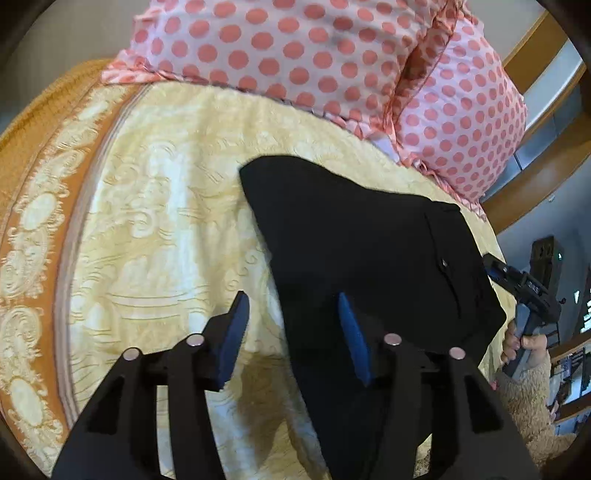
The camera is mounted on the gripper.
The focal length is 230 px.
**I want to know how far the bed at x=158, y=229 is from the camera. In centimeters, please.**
14.0 centimeters

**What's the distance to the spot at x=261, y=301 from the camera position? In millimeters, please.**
149 millimeters

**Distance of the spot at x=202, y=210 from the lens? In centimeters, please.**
15.8 centimeters

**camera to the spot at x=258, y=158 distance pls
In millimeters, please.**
198 millimeters

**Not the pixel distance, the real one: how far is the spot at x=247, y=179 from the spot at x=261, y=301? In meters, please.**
0.103 meters

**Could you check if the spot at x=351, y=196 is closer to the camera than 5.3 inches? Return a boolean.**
False

